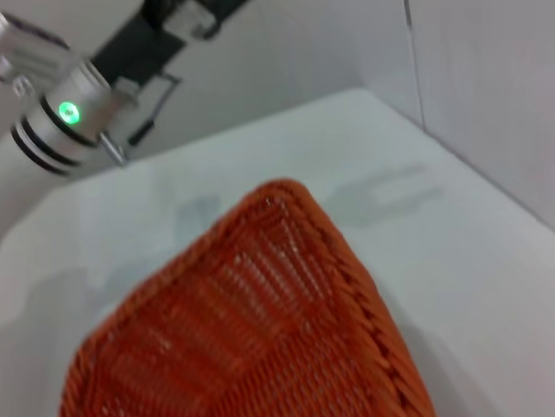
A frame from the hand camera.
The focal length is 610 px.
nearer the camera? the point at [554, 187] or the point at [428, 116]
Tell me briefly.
Should be the point at [554, 187].
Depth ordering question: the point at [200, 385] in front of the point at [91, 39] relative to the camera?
Yes.
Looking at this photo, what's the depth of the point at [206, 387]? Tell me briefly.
It's 44.5cm away.
